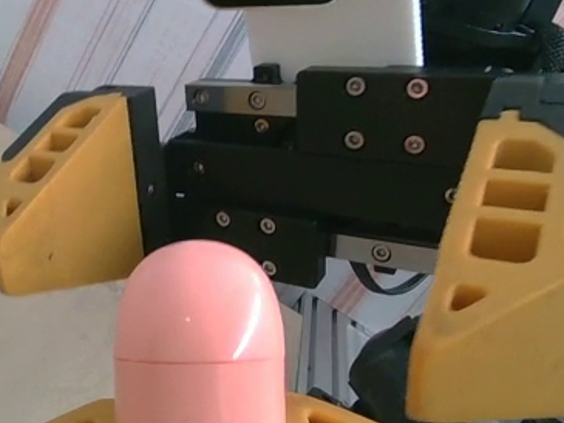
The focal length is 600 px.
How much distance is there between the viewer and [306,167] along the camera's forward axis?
0.590 feet

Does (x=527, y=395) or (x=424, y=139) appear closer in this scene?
(x=527, y=395)

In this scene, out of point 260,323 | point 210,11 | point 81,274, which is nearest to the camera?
point 260,323

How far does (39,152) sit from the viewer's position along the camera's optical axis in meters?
0.155

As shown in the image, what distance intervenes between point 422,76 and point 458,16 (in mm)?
73

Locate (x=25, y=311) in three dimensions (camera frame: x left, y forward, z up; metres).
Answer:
(0.202, 0.453, -0.079)

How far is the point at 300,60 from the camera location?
0.179m

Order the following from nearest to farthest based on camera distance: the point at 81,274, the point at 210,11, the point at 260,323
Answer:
1. the point at 260,323
2. the point at 81,274
3. the point at 210,11

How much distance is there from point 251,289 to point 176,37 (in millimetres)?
693

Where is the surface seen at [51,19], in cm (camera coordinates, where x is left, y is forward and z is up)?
(28.8, 72.0, 24.2)

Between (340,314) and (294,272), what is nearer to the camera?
(294,272)

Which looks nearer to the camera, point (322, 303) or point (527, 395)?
point (527, 395)

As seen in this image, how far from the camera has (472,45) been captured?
8.69 inches

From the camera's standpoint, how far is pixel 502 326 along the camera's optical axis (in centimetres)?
9.8

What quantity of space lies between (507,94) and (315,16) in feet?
0.184

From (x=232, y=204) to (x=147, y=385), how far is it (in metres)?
0.126

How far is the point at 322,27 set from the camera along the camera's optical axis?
0.561 ft

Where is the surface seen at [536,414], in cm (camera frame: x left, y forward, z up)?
(-4.2, 10.8, -3.4)

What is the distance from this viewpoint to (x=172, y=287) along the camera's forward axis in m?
0.072

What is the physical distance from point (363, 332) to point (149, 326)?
0.757m

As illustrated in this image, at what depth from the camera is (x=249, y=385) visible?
7.1 centimetres

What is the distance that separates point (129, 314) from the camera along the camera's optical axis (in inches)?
2.87

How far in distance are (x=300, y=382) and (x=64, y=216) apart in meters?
0.498
